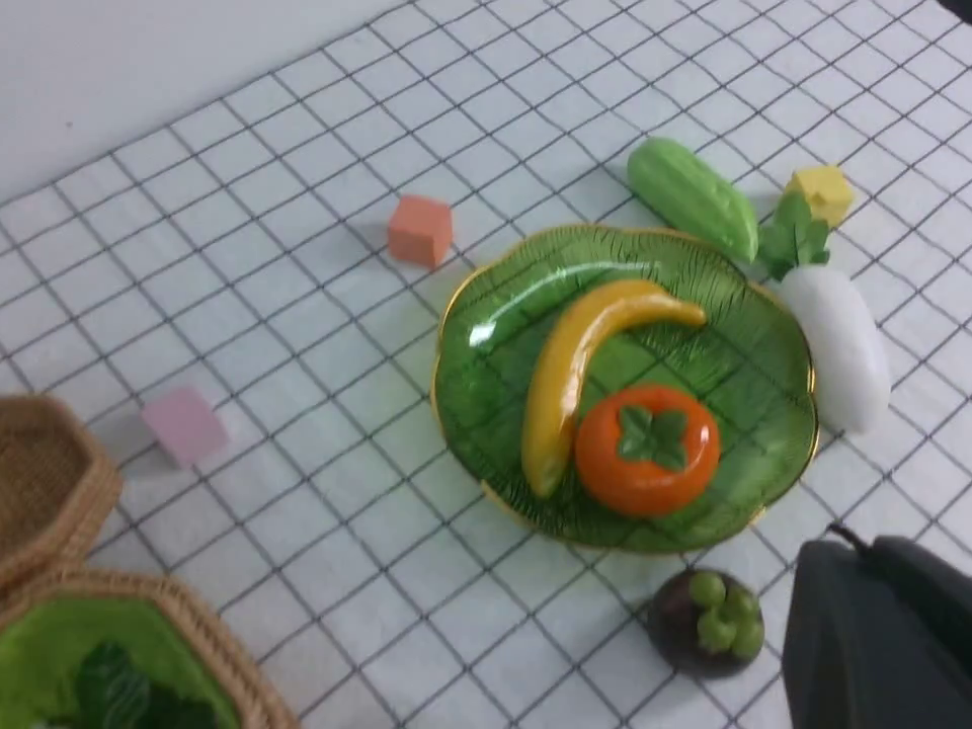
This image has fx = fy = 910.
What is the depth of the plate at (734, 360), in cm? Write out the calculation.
Actual size ~ 24.7 cm
Edge pixels: (433, 377), (813, 401)
Apparent size = sqrt((813 - 433)**2 + (401 - 377)**2) = 381 px
Distance from the camera = focal length * actual size / apparent size = 910 * 24.7 / 381 = 59.0 cm
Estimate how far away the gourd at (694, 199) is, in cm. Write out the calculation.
Actual size ~ 12.0 cm
Edge pixels: (634, 150), (757, 250)
Apparent size = sqrt((757 - 634)**2 + (250 - 150)**2) = 159 px
Distance from the camera = focal length * actual size / apparent size = 910 * 12.0 / 159 = 68.7 cm
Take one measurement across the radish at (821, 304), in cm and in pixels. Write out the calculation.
Actual size ~ 17.9 cm
Edge pixels: (780, 199), (870, 427)
Apparent size = sqrt((870 - 780)**2 + (427 - 199)**2) = 245 px
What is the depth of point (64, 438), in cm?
53.4
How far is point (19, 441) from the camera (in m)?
0.546
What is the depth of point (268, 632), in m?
0.538
